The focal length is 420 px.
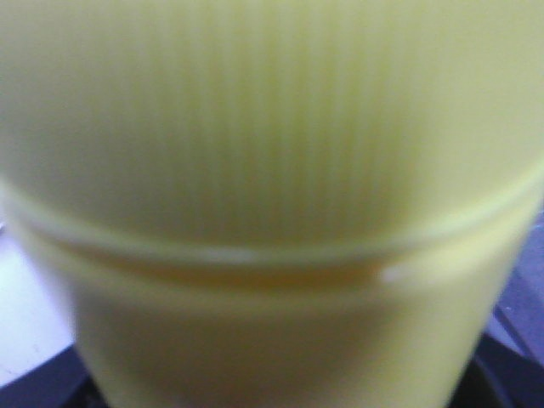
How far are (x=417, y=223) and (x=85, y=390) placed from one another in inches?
3.66

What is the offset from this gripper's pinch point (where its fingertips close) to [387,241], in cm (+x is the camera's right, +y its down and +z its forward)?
(2.7, -2.0, -0.9)

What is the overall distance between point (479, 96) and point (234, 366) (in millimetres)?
95

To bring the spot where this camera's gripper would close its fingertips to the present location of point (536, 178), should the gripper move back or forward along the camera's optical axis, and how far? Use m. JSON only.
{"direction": "forward", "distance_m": 0.033}

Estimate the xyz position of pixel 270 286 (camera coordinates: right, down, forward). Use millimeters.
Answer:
(0, 18, 83)

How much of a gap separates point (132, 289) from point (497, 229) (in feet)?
0.75

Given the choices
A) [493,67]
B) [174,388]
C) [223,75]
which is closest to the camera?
[174,388]

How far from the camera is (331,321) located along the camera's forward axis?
86 millimetres

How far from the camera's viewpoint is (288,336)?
63 millimetres

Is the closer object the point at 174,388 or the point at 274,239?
the point at 174,388

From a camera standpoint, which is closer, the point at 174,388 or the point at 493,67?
the point at 174,388

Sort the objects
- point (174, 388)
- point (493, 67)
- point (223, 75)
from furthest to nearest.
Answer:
point (493, 67)
point (223, 75)
point (174, 388)

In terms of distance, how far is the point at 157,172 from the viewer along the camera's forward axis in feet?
0.30

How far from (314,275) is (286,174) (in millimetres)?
22

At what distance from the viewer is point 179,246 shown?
0.09 meters

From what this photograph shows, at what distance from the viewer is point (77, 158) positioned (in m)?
0.10

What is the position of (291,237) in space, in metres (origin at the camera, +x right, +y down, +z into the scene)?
(0.005, 0.009, 0.090)

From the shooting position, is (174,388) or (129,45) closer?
(174,388)

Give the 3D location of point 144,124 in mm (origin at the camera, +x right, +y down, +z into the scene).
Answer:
(-27, -15, 90)

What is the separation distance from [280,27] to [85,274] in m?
0.07

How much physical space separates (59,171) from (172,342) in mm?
51

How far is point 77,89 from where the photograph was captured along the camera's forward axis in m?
0.09

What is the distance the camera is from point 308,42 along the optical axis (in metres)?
0.09

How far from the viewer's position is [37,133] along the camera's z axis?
100mm

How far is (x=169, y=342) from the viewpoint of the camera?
0.267 ft

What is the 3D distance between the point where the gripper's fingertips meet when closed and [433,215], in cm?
5.6

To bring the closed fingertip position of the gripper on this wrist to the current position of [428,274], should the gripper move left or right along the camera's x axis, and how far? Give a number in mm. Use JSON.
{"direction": "right", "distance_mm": 39}
